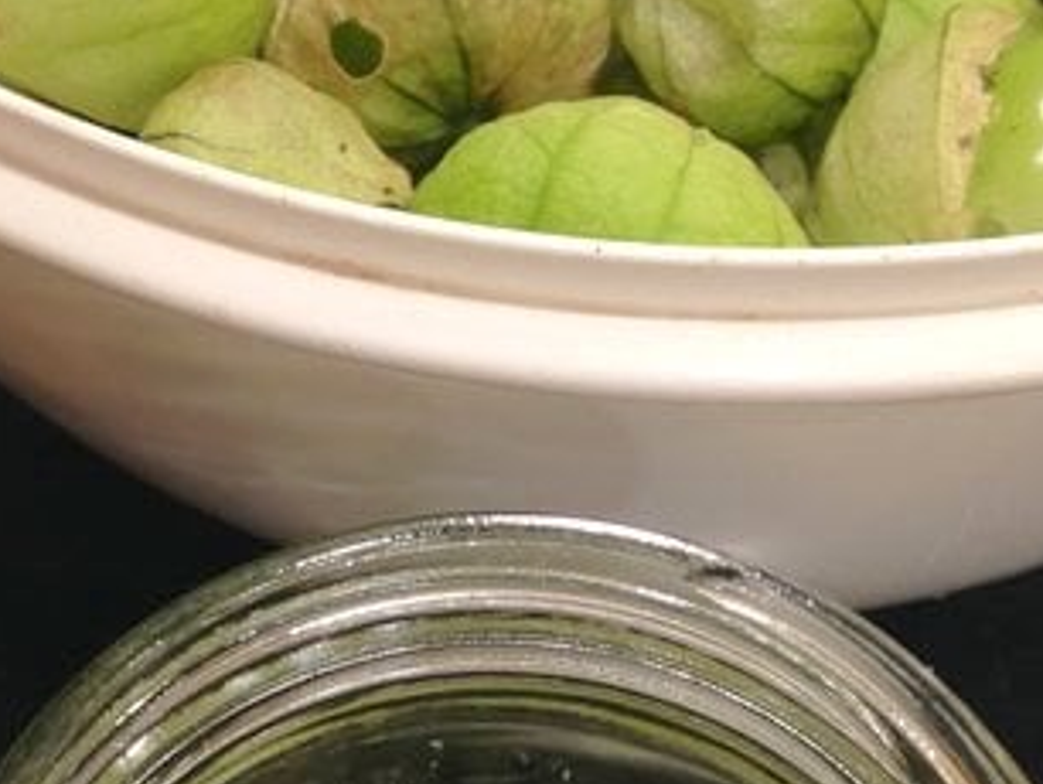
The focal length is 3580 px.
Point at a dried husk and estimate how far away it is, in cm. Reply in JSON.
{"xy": [608, 178], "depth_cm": 39.3}
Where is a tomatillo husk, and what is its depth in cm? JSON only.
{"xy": [1017, 134], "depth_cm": 39.6}
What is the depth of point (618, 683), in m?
0.359
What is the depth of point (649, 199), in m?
0.393
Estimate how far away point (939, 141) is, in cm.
39.8
